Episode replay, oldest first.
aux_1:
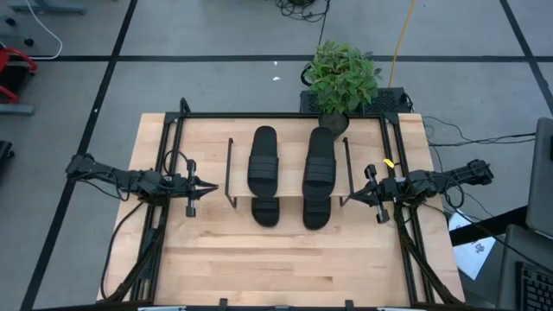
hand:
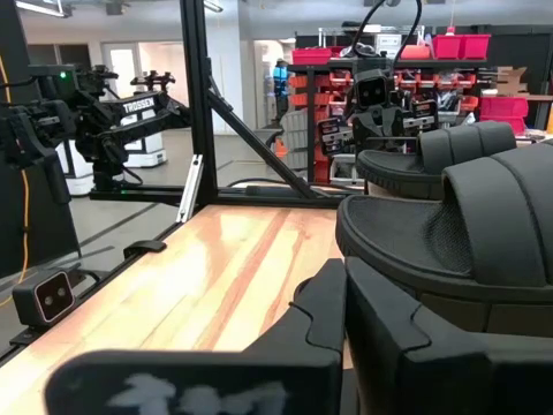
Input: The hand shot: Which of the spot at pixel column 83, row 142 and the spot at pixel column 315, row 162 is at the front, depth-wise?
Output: spot at pixel column 83, row 142
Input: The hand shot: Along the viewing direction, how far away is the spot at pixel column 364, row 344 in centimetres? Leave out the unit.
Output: 7.8
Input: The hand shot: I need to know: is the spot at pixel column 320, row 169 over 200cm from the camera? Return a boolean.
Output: true
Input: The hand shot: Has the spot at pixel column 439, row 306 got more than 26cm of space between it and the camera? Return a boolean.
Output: false
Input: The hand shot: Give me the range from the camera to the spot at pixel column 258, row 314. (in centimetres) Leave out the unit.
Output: 42.7
